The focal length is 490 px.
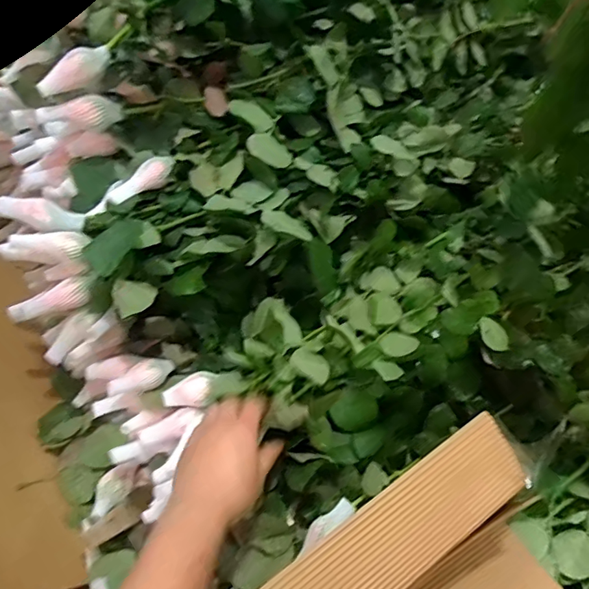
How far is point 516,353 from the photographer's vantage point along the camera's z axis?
525 mm

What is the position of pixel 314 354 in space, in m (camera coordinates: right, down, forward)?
(0.021, 0.061, 0.500)

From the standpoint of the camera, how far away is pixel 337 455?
1.585 ft

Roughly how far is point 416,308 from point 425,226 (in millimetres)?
125

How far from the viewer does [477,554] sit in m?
0.376

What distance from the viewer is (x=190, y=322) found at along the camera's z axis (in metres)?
0.603

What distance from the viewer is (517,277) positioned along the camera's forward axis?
1.884 feet

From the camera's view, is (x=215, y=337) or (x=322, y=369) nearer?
(x=322, y=369)

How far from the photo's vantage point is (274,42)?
0.635 metres

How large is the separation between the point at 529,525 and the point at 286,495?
220mm

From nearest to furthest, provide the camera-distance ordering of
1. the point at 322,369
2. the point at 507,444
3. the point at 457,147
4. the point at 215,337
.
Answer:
the point at 507,444
the point at 322,369
the point at 215,337
the point at 457,147

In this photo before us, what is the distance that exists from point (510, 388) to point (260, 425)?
0.953 ft

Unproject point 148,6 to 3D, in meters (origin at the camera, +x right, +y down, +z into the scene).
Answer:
(-0.162, -0.321, 0.547)

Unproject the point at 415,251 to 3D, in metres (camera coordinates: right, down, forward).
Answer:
(0.137, -0.049, 0.558)

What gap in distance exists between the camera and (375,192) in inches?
22.98

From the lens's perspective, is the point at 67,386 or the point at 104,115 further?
the point at 67,386

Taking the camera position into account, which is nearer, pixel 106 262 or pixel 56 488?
pixel 106 262

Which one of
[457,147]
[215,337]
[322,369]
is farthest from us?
[457,147]

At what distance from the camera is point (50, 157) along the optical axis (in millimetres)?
585

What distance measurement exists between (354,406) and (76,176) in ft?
1.351

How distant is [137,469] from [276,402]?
195 mm

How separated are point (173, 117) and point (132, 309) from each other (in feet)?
0.802

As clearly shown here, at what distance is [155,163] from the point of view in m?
0.540
